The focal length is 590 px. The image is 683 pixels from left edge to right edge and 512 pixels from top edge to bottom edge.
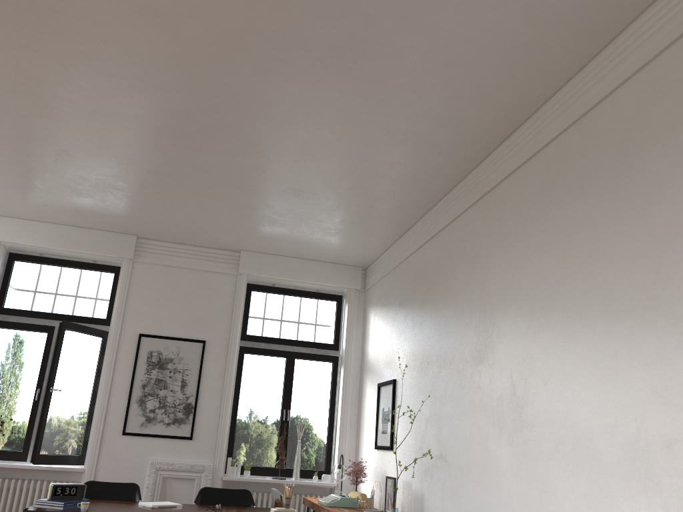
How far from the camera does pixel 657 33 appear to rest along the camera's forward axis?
338 centimetres

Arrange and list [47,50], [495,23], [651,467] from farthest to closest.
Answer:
[47,50], [495,23], [651,467]

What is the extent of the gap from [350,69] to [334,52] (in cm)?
22

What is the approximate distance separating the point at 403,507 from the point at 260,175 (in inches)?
150

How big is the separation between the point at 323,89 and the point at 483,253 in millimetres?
2003

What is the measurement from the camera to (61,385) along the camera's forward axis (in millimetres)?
7444

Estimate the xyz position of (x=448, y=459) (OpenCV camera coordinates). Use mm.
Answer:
(971, 1731, 5364)

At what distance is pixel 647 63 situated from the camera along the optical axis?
3474 mm

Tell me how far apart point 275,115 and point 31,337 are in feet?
16.9

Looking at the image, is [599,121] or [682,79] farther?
[599,121]

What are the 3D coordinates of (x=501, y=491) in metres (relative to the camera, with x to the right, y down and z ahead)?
(1.19, 1.66, 4.40)

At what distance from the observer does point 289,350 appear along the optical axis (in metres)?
8.70

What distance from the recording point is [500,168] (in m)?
5.07

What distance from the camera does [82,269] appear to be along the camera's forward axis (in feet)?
27.3

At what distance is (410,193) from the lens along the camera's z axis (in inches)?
246

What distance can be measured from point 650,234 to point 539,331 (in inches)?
46.4

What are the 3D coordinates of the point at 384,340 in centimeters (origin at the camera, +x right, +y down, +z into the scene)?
(56, 93, 770)

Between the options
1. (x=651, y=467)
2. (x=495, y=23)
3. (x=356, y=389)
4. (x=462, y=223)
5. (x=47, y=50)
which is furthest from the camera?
(x=356, y=389)

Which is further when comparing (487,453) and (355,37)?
(487,453)

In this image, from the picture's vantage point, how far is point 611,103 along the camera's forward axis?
3759mm

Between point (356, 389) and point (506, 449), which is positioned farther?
point (356, 389)

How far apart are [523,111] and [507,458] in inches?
105

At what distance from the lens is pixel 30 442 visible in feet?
24.8
